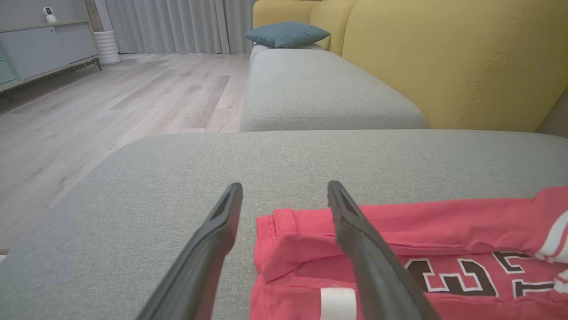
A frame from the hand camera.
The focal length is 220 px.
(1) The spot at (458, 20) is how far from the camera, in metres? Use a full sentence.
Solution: The camera is separated from the spot at (458, 20) by 0.574 m.
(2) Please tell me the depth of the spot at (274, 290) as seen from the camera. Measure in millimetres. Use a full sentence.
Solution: The camera is separated from the spot at (274, 290) by 167 mm.
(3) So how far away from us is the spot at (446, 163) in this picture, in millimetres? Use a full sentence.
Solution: From where the picture was taken, the spot at (446, 163) is about 331 mm away.
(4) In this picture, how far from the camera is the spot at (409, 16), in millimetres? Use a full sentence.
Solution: The range from the camera to the spot at (409, 16) is 779 mm.
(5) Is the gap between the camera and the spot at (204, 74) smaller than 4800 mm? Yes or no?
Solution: yes
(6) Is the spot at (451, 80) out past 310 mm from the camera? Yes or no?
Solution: yes
